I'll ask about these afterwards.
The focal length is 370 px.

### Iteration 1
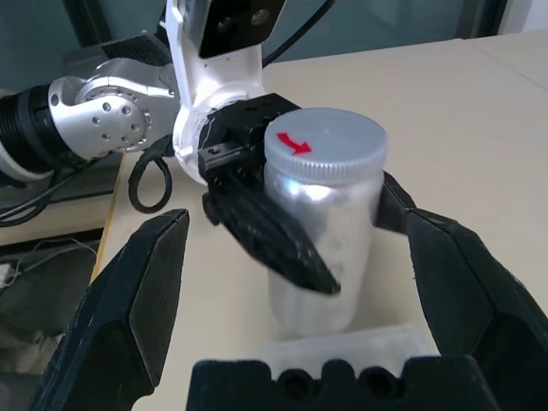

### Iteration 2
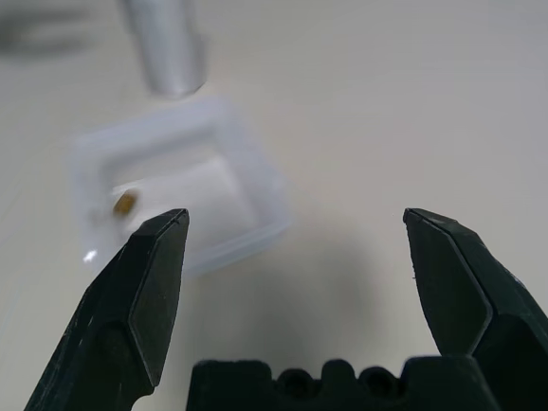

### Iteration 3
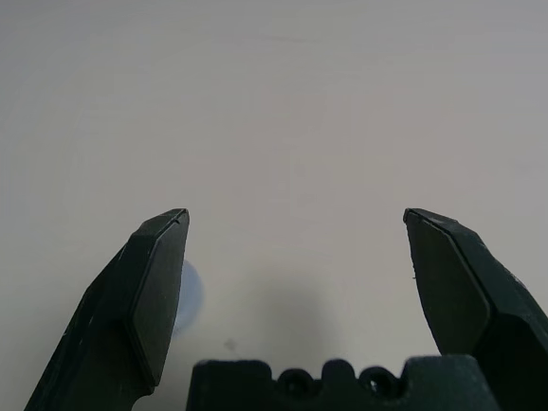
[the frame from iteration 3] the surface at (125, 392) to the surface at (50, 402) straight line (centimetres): 2.2
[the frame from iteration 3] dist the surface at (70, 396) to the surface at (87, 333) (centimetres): 1.2
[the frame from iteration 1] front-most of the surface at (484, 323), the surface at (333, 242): surface at (484, 323)
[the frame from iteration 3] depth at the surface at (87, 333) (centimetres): 7.0
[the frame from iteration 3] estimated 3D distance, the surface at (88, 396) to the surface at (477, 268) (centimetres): 8.6
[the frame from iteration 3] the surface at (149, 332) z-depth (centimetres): 8.5
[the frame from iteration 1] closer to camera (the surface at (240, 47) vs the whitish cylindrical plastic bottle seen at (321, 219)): whitish cylindrical plastic bottle seen at (321, 219)
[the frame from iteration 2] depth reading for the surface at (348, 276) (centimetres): 22.6
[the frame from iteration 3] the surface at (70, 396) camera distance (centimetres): 6.1
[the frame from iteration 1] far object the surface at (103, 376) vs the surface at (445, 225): surface at (445, 225)
